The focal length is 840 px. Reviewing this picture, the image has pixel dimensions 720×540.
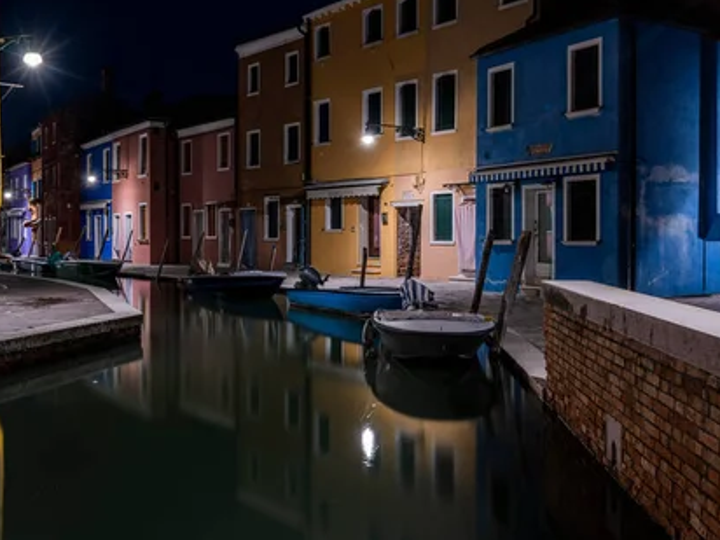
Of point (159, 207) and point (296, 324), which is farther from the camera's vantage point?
point (159, 207)

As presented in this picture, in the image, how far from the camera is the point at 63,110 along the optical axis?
45636 mm

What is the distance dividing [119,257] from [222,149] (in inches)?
370

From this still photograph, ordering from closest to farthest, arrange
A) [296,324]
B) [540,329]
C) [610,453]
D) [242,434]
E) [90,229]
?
[610,453], [242,434], [540,329], [296,324], [90,229]

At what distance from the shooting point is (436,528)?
5.37m

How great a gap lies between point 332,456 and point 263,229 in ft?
75.7

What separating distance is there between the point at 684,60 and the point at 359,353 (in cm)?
952

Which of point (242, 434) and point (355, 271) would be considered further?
point (355, 271)

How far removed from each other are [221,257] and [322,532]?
27401 millimetres

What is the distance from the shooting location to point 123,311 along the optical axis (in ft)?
43.4

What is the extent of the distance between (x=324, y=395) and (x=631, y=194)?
9.30 metres

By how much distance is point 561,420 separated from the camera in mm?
7692

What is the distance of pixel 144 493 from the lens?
5.83m

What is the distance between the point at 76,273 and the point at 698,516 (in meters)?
32.7

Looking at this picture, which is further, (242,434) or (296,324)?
(296,324)

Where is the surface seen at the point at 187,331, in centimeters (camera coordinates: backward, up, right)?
(-1561, -115, -324)

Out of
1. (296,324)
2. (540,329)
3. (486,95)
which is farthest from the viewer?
(486,95)

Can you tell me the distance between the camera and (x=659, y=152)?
16945 millimetres

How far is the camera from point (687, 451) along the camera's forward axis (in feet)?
13.7

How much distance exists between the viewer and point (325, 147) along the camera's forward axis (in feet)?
87.6

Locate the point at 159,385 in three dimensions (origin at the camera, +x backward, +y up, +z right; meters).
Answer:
(-10.03, -1.40, -2.43)

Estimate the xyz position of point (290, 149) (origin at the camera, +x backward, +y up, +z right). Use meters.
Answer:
(-28.50, 4.09, -2.35)

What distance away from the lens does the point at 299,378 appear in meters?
10.7
